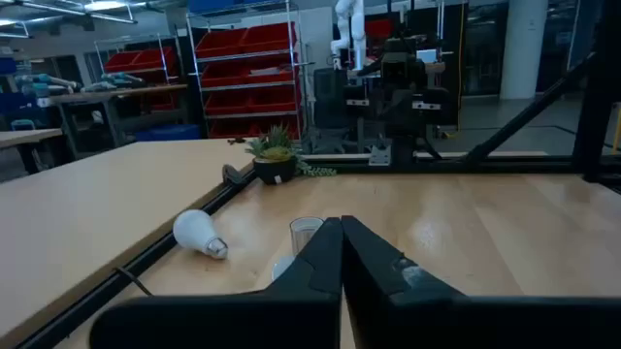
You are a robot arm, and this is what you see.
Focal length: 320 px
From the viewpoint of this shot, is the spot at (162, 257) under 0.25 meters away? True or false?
false

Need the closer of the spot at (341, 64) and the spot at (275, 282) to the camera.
the spot at (275, 282)

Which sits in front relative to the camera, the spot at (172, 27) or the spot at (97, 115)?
the spot at (97, 115)

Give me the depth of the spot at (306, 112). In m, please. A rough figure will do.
3.8 meters

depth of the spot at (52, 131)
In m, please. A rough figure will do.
1.6 meters

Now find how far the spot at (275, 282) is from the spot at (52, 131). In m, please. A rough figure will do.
2.0 meters

